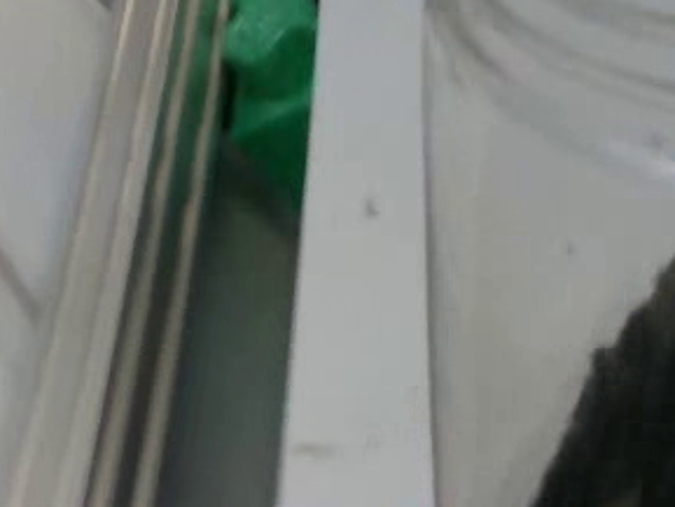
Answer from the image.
Input: In this picture, how far from the camera is the point at [211, 8]? [cm] A rough figure will do. Answer in JSON.
Output: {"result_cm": 97}
Input: Which is the far one, the point at [204, 225] or the point at [124, 309]? Answer in JSON.
Output: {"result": "point at [204, 225]"}
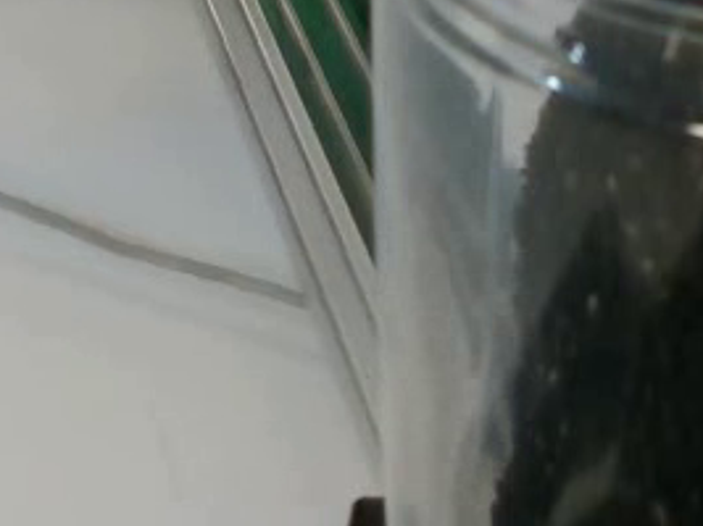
Input: In this picture, how far from the camera is the point at [267, 195]? [cm] A rough figure will do. Answer in JSON.
Output: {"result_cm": 83}
Input: Which is the far one, the point at [32, 522] or the point at [304, 348]? Answer in JSON.
Output: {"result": "point at [304, 348]"}
